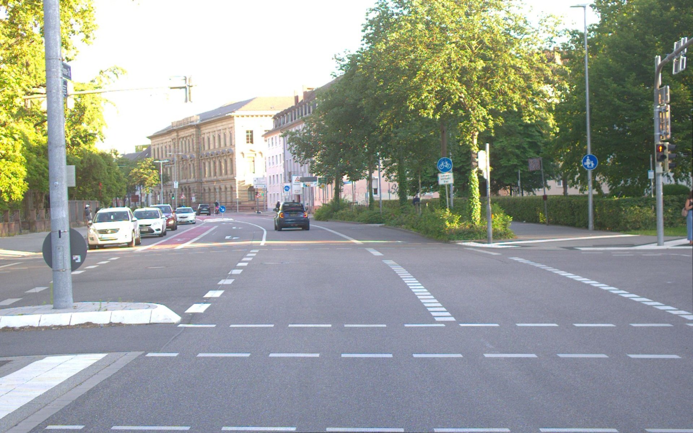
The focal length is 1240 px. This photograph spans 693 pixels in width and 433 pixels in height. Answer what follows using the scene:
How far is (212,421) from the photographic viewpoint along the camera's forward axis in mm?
8578

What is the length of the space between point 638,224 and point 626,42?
750 centimetres

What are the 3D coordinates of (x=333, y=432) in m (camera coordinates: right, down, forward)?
(-0.07, 1.45, 8.20)

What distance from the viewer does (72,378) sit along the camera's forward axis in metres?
10.5

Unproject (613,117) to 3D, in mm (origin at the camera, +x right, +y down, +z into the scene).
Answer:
(10293, -3592, 47234)

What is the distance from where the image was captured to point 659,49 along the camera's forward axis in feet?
155

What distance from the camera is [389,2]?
50965 mm

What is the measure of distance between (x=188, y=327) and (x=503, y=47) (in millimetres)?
30363

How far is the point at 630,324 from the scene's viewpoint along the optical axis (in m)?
15.3

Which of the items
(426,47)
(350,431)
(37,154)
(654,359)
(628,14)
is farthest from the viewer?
(37,154)

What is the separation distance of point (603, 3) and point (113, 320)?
44252mm

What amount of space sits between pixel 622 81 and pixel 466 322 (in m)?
32.1

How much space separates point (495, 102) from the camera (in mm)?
43551

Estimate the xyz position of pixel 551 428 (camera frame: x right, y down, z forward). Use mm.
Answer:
(1390, 1444, 8294)

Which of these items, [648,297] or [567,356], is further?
[648,297]

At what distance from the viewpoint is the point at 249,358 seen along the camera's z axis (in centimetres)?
1204

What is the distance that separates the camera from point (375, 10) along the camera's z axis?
52.3 m

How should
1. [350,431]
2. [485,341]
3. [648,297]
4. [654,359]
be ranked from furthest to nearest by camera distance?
[648,297] > [485,341] > [654,359] > [350,431]

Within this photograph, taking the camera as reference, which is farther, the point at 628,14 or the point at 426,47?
the point at 628,14

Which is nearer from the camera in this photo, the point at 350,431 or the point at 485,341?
the point at 350,431

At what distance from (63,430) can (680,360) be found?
6.37 m

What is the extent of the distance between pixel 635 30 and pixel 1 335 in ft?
121

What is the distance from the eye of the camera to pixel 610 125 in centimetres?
4801
